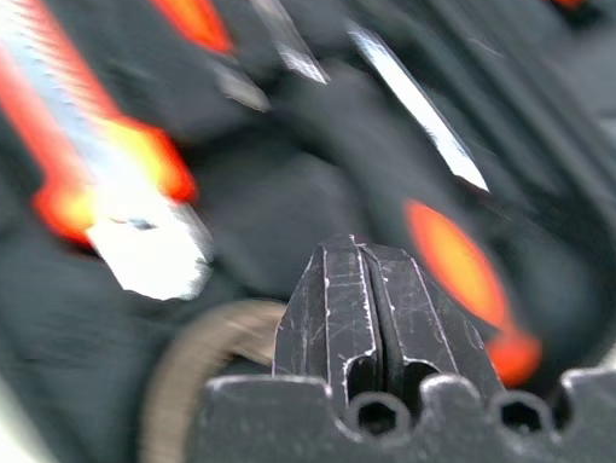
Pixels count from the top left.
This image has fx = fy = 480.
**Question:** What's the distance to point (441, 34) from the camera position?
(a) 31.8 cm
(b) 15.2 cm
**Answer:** (b) 15.2 cm

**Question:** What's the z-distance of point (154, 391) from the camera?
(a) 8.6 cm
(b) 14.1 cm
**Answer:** (a) 8.6 cm

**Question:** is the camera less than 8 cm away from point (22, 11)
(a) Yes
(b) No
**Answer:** (b) No

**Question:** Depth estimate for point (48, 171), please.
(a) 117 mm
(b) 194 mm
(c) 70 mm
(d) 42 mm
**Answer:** (a) 117 mm

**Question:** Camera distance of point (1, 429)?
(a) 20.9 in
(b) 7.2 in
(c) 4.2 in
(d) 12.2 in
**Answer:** (c) 4.2 in

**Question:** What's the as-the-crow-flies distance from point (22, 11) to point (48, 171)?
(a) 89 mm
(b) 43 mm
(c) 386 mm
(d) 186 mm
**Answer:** (b) 43 mm

